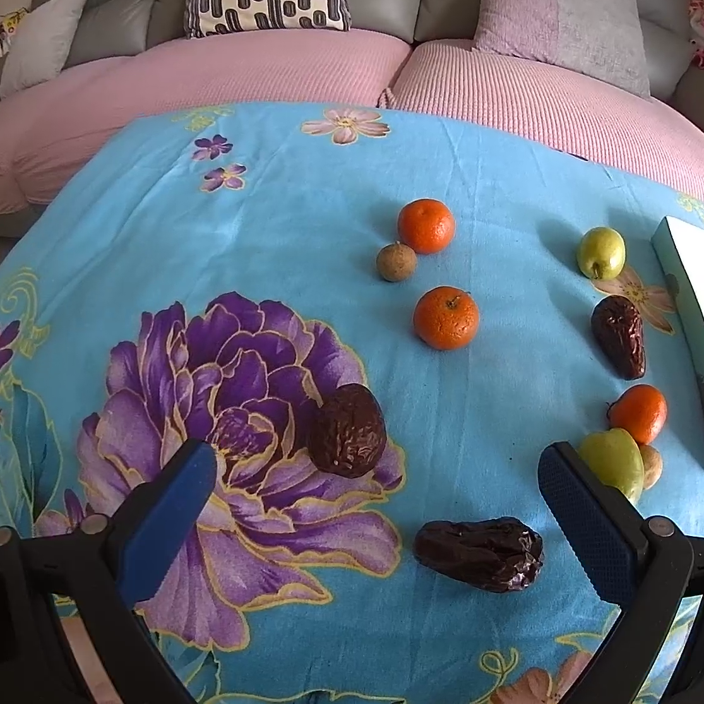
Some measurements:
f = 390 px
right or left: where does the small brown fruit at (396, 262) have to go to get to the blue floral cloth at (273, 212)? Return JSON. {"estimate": "left"}
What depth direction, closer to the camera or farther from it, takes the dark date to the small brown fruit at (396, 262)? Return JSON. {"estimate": "farther"}
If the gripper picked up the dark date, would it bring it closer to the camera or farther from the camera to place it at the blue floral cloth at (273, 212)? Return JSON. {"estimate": "farther"}
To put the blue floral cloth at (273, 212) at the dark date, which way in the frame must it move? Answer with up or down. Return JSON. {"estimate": "down"}
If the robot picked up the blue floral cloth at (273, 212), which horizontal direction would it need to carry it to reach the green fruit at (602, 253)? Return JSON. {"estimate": "right"}
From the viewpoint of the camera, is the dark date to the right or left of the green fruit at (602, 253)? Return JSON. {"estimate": "left"}
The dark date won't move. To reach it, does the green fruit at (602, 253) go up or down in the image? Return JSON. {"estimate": "down"}
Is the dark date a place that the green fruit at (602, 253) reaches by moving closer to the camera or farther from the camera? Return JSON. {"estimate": "closer"}
